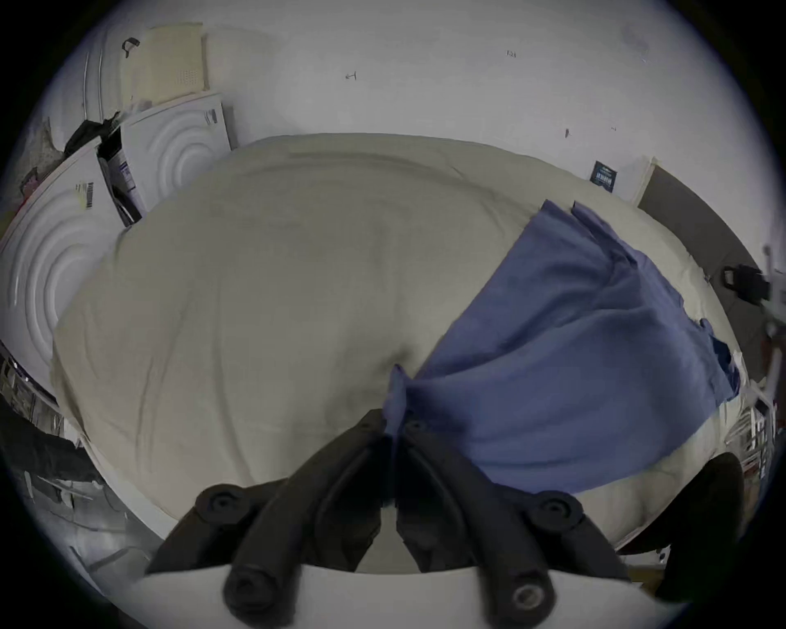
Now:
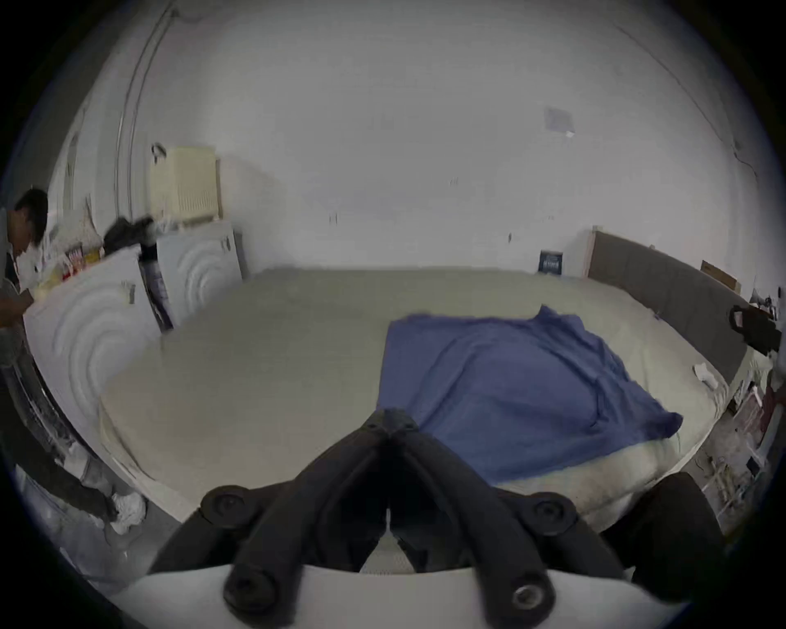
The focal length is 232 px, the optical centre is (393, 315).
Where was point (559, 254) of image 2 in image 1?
[613, 172]
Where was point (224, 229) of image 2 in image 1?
[210, 102]
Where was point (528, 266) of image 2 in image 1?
[579, 171]
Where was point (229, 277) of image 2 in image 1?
[215, 151]
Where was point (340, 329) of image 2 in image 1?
[360, 175]
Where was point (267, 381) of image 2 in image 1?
[228, 248]
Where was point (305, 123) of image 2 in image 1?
out of view
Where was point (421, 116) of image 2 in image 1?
out of view
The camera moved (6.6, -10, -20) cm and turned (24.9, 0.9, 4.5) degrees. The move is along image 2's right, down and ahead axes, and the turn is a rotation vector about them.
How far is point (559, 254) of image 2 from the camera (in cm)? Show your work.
Match in image 1: (613, 172)
Lens distortion: too large to triangulate
Depth by eye ≈ 117.7 cm
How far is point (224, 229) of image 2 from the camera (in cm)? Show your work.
Match in image 1: (210, 102)
Lens distortion: too large to triangulate
Depth by eye ≈ 99.0 cm
